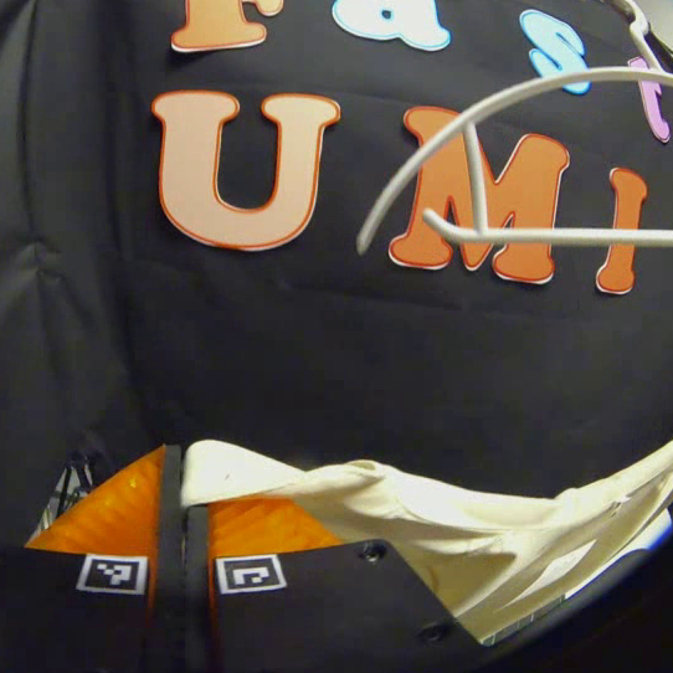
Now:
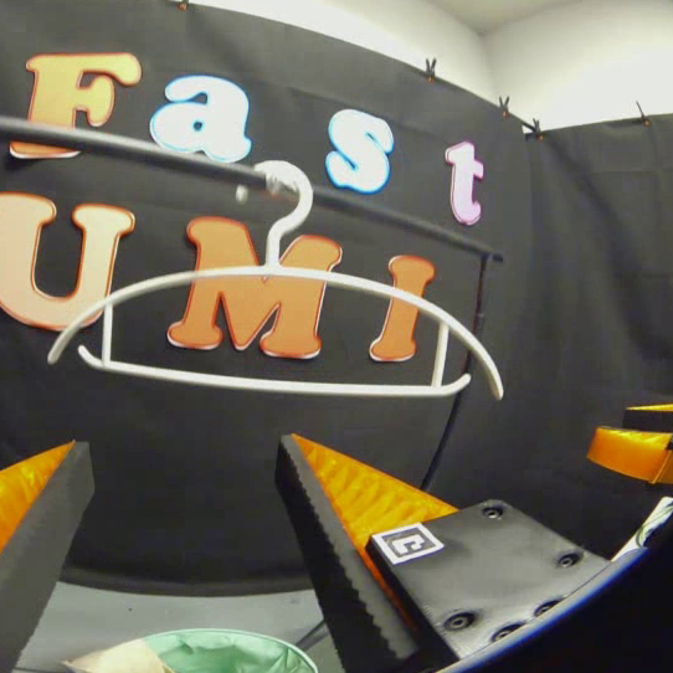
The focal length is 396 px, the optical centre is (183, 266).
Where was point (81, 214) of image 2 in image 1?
[272, 105]
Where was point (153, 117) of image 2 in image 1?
[333, 6]
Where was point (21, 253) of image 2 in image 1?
[200, 159]
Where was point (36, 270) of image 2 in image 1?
[220, 177]
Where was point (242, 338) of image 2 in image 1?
[474, 256]
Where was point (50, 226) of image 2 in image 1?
[233, 124]
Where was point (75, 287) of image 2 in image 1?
[271, 194]
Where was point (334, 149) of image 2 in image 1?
[534, 46]
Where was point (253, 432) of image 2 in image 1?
[475, 384]
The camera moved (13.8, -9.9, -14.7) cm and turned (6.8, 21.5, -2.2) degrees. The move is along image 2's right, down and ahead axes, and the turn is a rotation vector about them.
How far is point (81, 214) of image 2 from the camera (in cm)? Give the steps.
Same point in image 1: (272, 105)
Lens distortion: too large to triangulate
Depth ≈ 80.5 cm
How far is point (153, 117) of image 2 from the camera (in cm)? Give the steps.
Same point in image 1: (333, 6)
Lens distortion: too large to triangulate
Depth ≈ 84.6 cm
